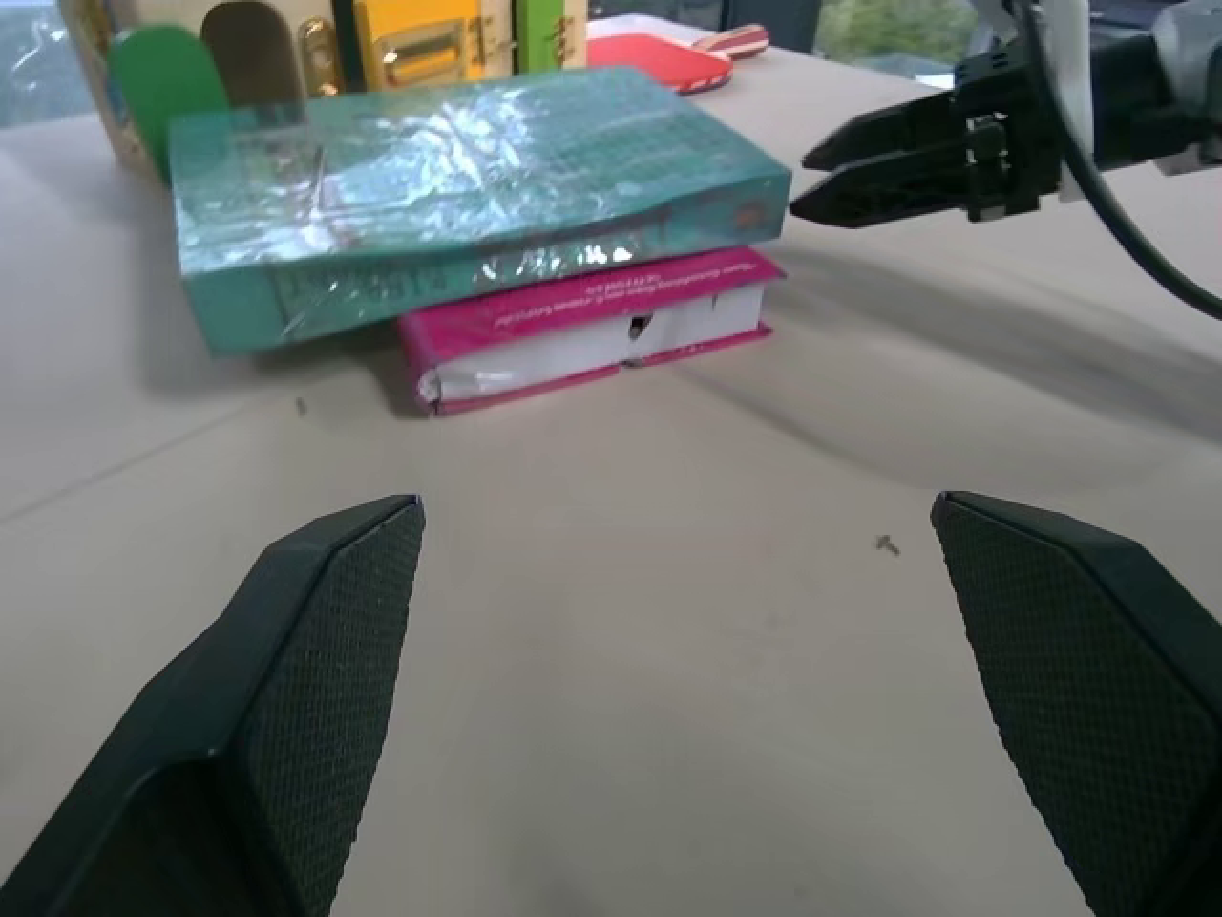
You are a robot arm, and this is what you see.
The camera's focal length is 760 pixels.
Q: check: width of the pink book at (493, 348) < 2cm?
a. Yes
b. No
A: b
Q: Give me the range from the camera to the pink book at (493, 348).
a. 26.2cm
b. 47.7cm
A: a
